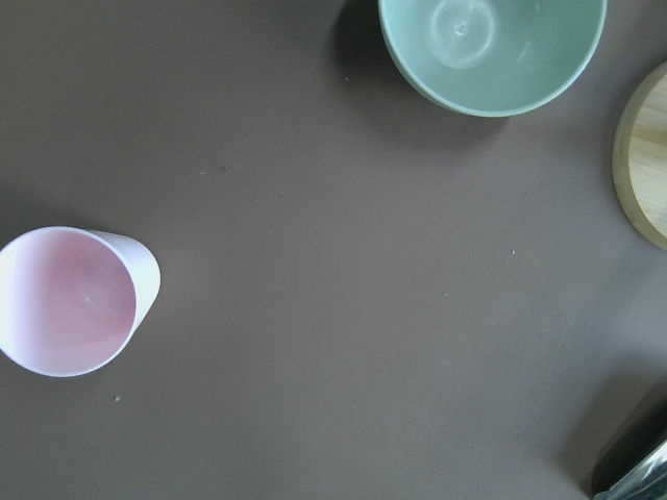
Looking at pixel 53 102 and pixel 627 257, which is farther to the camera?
pixel 627 257

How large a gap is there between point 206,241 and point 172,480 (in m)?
0.17

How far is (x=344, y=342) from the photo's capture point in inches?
13.51

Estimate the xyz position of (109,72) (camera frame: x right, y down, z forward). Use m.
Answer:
(-0.145, -0.114, 0.310)

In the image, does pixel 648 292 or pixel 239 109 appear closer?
pixel 239 109

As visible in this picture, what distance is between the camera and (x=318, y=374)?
34.4 centimetres

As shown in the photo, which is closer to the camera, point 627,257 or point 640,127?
point 640,127

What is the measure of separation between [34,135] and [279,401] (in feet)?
0.79

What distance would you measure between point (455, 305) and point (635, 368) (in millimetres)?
152

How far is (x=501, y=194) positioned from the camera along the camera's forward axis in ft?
1.12

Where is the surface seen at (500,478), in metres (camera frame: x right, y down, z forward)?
(0.126, 0.175, 0.366)

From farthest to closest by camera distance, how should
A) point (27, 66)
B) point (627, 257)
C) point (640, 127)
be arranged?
point (627, 257), point (640, 127), point (27, 66)

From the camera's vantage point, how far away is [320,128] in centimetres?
32.6

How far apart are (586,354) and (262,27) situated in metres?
0.33

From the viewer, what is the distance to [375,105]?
32.8cm

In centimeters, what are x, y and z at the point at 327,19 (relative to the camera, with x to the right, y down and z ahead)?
(-0.5, -15.2, 31.9)

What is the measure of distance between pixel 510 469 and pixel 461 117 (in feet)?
0.87

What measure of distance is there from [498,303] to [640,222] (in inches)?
4.65

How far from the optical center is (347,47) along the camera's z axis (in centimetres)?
32.2

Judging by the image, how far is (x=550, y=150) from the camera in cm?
34.3

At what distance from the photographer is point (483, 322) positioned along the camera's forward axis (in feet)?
1.15

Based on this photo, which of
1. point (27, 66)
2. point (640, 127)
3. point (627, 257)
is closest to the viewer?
point (27, 66)

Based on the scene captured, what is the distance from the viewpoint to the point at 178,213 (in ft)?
1.06
